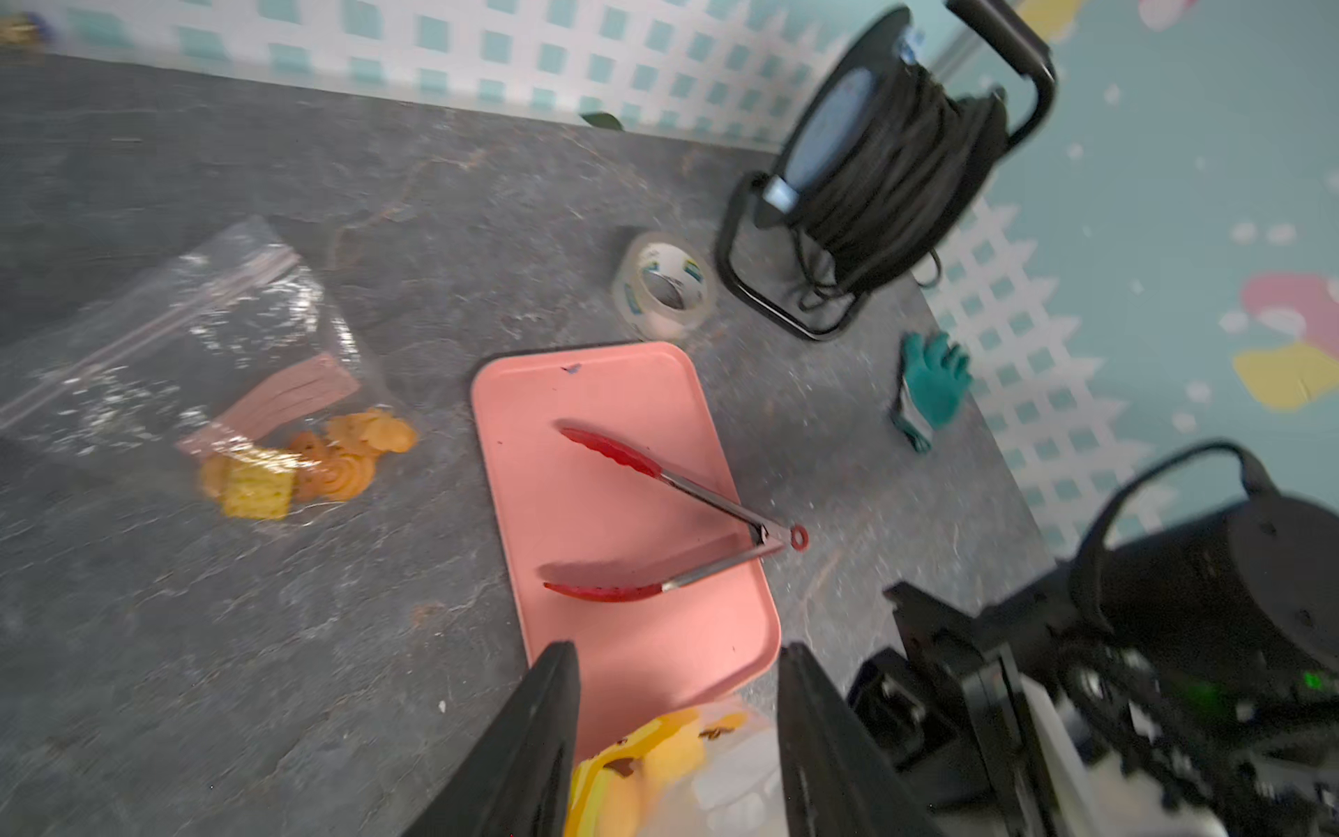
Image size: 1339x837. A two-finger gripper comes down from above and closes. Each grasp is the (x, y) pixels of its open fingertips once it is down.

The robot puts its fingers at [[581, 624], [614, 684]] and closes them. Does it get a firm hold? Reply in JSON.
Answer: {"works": false, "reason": "misses"}

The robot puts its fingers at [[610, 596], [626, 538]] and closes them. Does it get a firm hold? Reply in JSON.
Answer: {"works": false, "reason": "too_narrow"}

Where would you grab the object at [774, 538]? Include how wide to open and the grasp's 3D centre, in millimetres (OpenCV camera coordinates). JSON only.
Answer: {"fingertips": [[656, 613], [670, 556]], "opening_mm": 46, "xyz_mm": [-9, 144, 403]}

